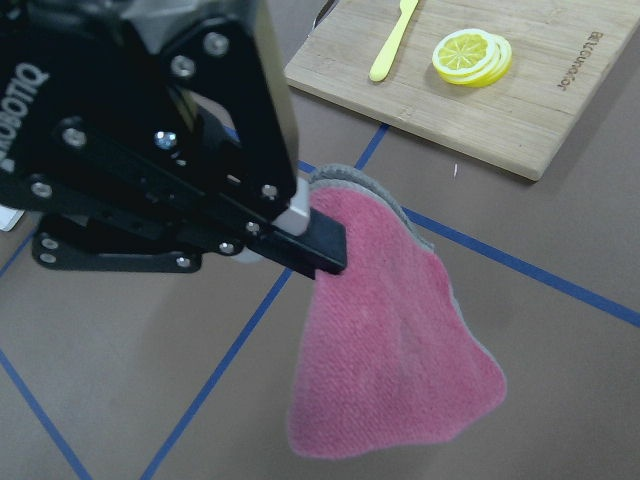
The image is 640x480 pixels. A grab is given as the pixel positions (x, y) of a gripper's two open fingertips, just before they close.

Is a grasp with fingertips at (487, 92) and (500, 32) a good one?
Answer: Yes

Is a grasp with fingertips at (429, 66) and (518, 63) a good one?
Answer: Yes

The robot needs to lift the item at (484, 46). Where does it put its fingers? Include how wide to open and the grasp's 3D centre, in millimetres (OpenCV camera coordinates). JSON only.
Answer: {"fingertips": [[427, 75], [521, 51]], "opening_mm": 90, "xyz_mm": [151, -174, 461]}

